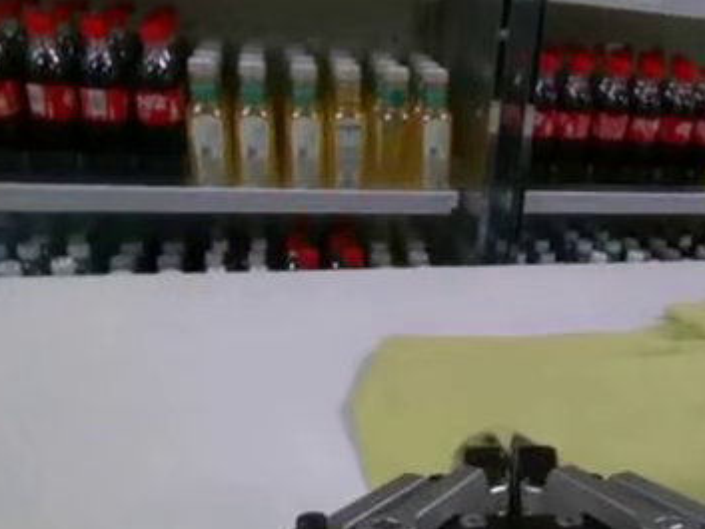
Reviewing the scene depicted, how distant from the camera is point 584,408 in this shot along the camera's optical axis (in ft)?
1.367

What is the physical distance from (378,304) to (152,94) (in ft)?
2.129

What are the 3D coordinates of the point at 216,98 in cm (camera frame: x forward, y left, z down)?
(107.1, 20.0, -25.2)

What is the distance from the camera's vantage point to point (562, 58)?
116.8 centimetres

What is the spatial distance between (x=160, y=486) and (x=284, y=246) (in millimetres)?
925

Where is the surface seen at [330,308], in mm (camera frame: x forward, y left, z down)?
(547, 15, 36)

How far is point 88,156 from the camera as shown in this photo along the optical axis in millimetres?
1082

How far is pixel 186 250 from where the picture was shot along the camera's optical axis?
1266mm

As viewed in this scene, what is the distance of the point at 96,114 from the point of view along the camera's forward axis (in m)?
1.050

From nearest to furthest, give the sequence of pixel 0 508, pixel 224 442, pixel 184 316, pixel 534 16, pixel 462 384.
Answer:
pixel 0 508 < pixel 224 442 < pixel 462 384 < pixel 184 316 < pixel 534 16

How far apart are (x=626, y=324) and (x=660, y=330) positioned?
1.12 inches

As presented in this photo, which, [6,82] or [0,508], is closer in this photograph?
[0,508]

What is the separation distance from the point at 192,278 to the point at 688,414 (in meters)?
0.412

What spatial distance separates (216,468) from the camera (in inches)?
14.43

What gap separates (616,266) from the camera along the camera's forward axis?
0.645 metres

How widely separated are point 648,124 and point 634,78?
0.287 feet

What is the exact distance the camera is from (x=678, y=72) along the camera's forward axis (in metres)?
1.161

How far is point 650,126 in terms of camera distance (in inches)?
45.58

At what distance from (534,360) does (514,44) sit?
65.4 centimetres

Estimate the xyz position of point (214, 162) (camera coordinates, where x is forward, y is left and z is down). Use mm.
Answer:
(1091, 208, -157)

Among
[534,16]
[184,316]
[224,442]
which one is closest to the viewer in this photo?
[224,442]

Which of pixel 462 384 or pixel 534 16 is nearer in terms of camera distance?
pixel 462 384

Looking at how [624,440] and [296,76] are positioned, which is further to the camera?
[296,76]
